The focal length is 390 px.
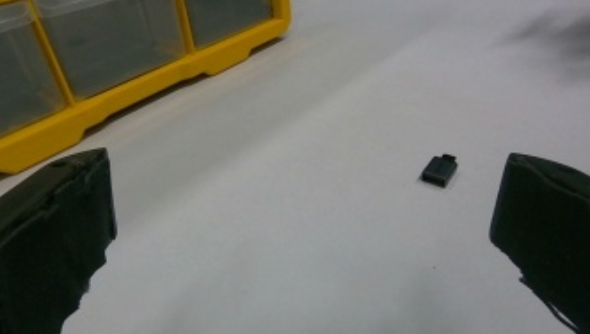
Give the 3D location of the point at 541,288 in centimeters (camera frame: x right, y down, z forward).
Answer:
(5.0, 2.5, 8.3)

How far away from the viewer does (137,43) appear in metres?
0.31

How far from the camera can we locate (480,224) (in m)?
0.20

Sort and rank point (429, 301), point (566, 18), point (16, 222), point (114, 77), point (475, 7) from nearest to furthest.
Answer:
point (16, 222) < point (429, 301) < point (114, 77) < point (566, 18) < point (475, 7)

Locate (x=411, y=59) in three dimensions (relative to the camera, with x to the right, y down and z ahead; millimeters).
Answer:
(109, -102, 369)

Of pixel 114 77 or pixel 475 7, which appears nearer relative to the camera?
pixel 114 77

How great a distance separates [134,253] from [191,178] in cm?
6.3

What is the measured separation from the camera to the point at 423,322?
16.1 centimetres

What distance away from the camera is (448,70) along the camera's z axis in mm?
344

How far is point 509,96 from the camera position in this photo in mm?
299

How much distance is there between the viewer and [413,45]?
395mm

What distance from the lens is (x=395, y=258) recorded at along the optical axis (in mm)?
186

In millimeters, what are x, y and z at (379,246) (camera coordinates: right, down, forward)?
(40, 38, 193)

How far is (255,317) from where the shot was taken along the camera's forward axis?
0.544 feet

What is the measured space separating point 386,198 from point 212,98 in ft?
0.61

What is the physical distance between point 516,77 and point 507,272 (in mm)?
209

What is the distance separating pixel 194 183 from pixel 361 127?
12.4 cm

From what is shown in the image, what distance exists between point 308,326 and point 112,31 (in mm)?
263

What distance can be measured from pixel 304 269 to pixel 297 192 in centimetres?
5.5

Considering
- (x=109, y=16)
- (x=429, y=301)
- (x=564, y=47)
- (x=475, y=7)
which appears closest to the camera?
(x=429, y=301)

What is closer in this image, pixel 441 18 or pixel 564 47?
pixel 564 47

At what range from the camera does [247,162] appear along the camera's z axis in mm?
254

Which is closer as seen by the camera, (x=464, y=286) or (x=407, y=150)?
(x=464, y=286)
